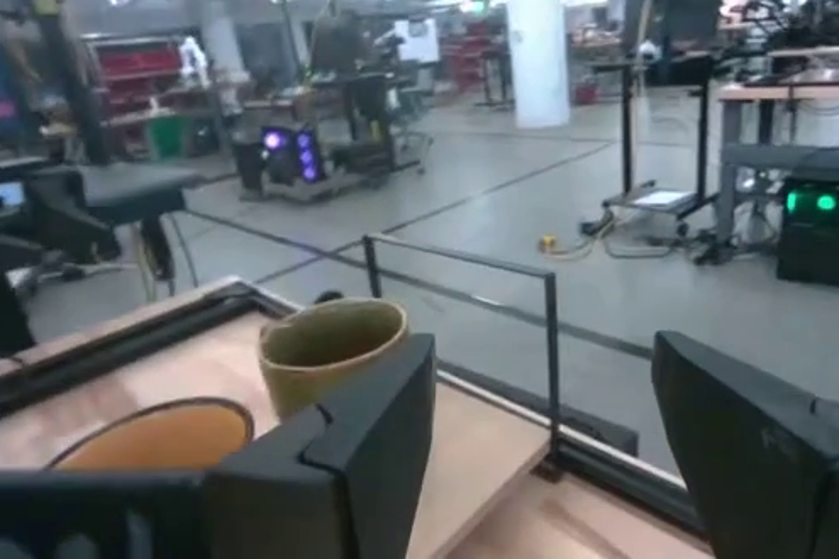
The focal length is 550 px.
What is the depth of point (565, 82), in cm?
541.8
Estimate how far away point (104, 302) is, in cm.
295.5
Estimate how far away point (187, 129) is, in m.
5.143
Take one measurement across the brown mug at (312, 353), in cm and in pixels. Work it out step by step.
Actual size ≈ 10.2 cm
Endpoints: (263, 378), (402, 309)
Size in pixels = √((402 - 263)² + (378 - 309)²) = 155 px
